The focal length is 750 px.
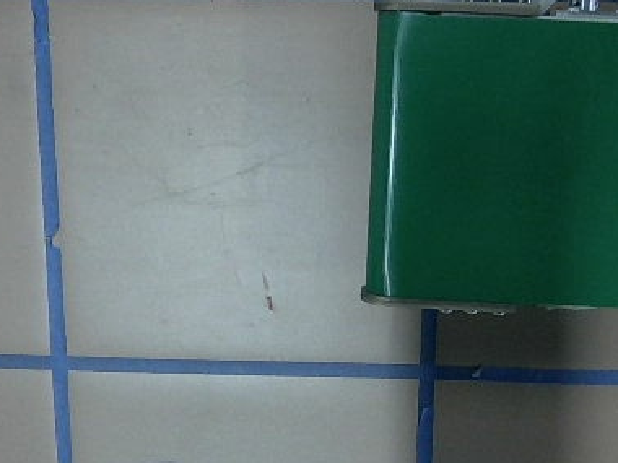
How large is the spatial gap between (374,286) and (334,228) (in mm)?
78

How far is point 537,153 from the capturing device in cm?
38.2

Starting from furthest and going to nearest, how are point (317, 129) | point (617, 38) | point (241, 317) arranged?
point (241, 317) → point (317, 129) → point (617, 38)

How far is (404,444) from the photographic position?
500mm

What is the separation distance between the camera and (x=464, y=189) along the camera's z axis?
1.273 feet

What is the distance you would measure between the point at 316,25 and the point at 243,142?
0.274 feet

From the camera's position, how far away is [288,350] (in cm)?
49.1

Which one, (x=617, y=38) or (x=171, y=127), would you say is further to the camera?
(x=171, y=127)

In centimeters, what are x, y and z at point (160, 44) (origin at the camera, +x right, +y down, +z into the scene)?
(-8.9, -11.3, 45.5)

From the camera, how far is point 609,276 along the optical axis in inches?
15.35

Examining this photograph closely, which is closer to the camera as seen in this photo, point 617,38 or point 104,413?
point 617,38

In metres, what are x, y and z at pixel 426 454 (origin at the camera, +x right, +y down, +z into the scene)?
(0.078, 0.147, 0.500)

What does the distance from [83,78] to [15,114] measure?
4.9cm

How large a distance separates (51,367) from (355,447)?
0.678ft

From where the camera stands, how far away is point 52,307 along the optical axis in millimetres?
497

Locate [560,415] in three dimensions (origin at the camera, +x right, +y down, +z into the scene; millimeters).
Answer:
(163, 119, 487)

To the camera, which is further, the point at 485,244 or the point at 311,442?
the point at 311,442

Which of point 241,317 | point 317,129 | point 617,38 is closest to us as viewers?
point 617,38

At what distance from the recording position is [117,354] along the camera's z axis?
0.501 m

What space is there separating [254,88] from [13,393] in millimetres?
259

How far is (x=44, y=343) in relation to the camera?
503mm

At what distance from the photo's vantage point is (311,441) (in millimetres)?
504

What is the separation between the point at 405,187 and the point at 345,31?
0.376 feet
